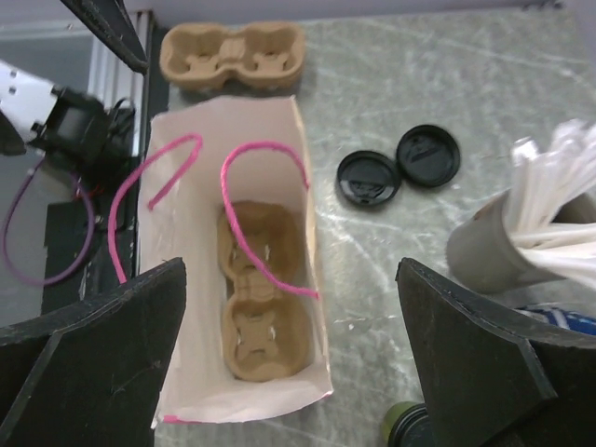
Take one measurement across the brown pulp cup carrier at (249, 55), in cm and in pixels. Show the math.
Physical size ~ 21.6 cm
Edges: (160, 57), (304, 54)
Size in pixels = sqrt((304 - 160)**2 + (57 - 54)**2) = 144 px
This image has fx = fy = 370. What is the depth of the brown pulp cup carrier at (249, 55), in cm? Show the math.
Distance from the camera = focal length * physical size / size in pixels = 370 * 21.6 / 144 = 55.5 cm
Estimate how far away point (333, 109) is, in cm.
58.4
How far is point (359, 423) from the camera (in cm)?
45.0
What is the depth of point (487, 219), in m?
0.402
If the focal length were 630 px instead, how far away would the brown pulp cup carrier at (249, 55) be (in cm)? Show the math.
Distance from the camera = focal length * physical size / size in pixels = 630 * 21.6 / 144 = 94.5 cm
